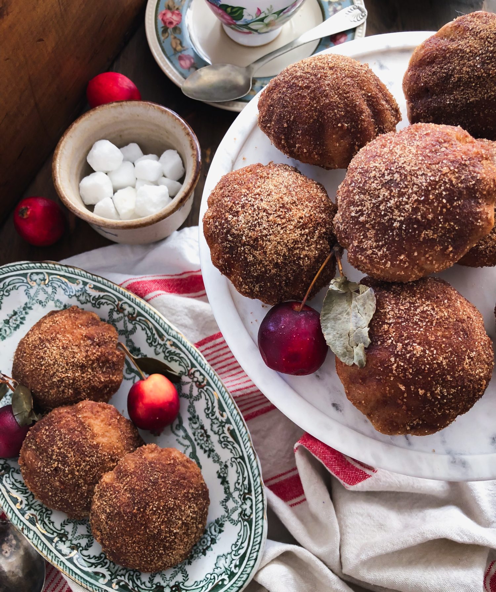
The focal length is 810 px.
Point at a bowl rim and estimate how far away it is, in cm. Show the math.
Location: (137, 221)
Opposite edges: (54, 183), (201, 159)
Span in pixels = √((201 - 54)² + (183 - 159)²) = 149 px
Real span ≈ 8.2 cm
Depth = focal length · real span / span in pixels = 810 · 8.2 / 149 = 44.6 cm
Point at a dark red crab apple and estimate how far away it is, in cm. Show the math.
Location: (292, 339)
Opposite edges: (278, 304), (306, 373)
Span in pixels = √((306 - 278)² + (373 - 304)²) = 74 px
Real span ≈ 3.6 cm
Depth = focal length · real span / span in pixels = 810 · 3.6 / 74 = 39.4 cm
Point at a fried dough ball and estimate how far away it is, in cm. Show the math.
Location: (420, 358)
Opposite edges: (390, 435), (447, 283)
Span in pixels = √((447 - 390)² + (435 - 283)²) = 162 px
Real span ≈ 7.5 cm
Depth = focal length · real span / span in pixels = 810 · 7.5 / 162 = 37.5 cm
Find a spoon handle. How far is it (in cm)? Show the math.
Location: (319, 32)
Opposite edges: (248, 67), (365, 10)
Span in pixels = √((365 - 248)² + (67 - 10)²) = 130 px
Real span ≈ 7.7 cm
Depth = focal length · real span / span in pixels = 810 · 7.7 / 130 = 48.0 cm
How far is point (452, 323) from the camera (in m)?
0.377
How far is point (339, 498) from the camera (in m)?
0.460
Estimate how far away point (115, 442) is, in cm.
43.1
